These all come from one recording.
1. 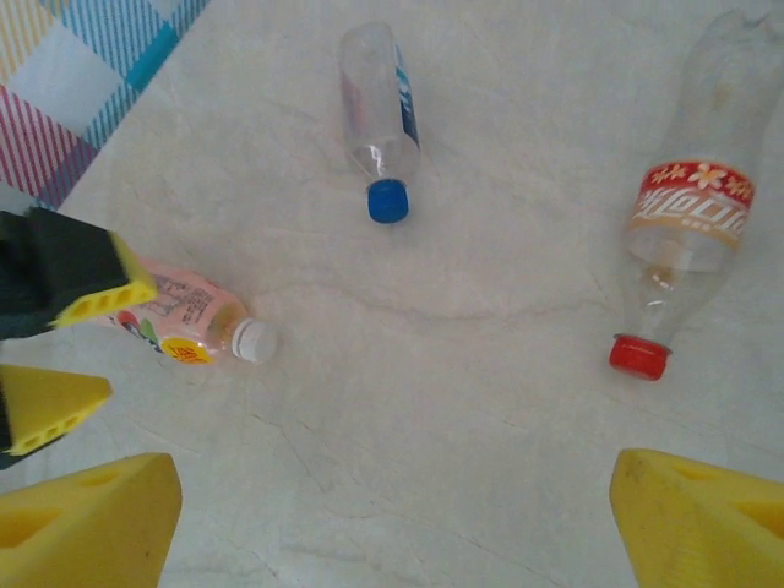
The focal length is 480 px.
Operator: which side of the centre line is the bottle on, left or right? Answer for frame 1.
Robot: right
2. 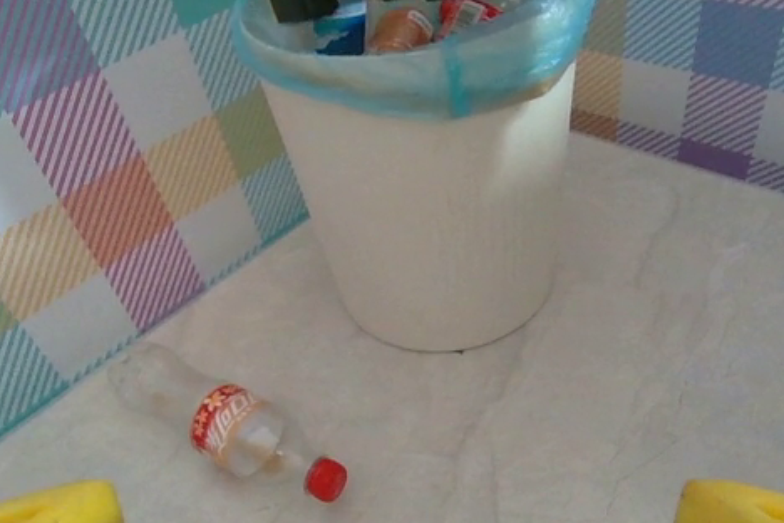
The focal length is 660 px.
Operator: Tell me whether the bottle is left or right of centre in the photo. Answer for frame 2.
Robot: left
